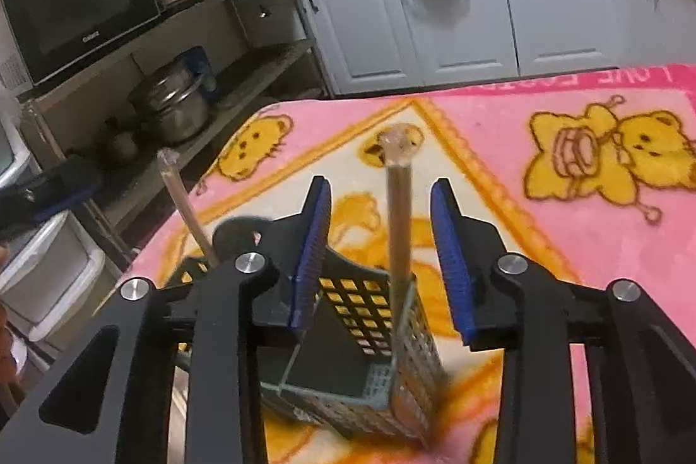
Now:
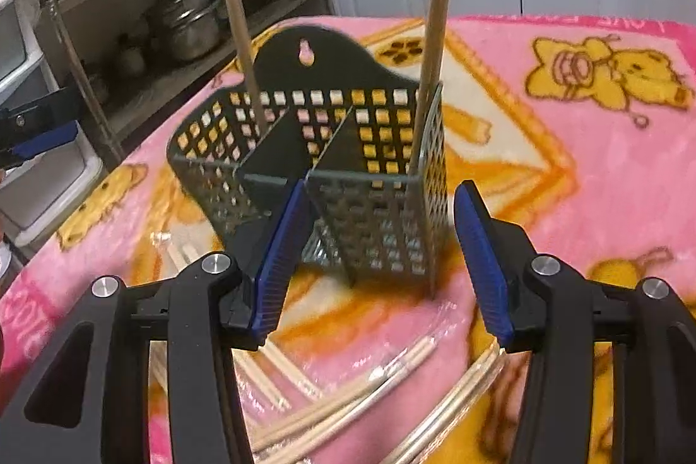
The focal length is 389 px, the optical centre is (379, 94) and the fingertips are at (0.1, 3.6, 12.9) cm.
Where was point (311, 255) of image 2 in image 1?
[304, 414]
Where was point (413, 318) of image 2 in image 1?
out of view
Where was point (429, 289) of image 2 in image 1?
[424, 444]
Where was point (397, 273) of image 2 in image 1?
[390, 436]
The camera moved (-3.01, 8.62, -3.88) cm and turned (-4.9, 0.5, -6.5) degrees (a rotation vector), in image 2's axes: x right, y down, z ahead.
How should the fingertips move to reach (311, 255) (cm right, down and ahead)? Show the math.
Same point in image 1: (304, 414)
Lens distortion: too large to triangulate
Estimated depth ≈ 25.9 cm
Right of the camera ≈ -4.9 cm
Down from the camera ≈ 11.6 cm
From the fingertips = (right, down, depth) − fingertips = (-4.9, 11.6, 25.9) − (0.1, 3.6, 12.9) = (-5.0, 8.0, 13.0) cm
Between the fingers? no
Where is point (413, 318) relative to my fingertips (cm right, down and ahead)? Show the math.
Same point in image 1: out of view, so can't triangulate
Estimated depth ≈ 22.0 cm
Right of the camera ≈ 2.2 cm
Down from the camera ≈ 14.5 cm
From the fingertips = (right, down, depth) − fingertips = (2.2, 14.5, 22.0) − (0.1, 3.6, 12.9) = (2.1, 10.9, 9.1) cm
Between the fingers? no
